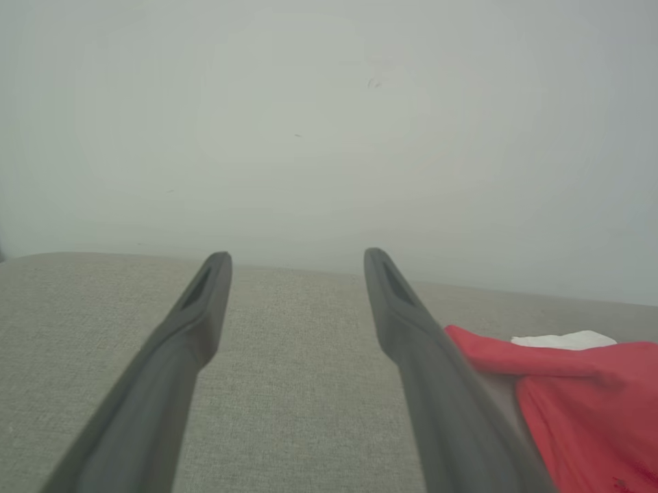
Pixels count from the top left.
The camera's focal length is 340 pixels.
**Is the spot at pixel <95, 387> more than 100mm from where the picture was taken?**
Yep.

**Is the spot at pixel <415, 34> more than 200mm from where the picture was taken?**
Yep.

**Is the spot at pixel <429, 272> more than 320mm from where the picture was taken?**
Yep.

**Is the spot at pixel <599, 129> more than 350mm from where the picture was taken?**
Yep.

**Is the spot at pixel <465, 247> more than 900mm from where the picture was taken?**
Nope.

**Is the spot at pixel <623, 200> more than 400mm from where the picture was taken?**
Yep.

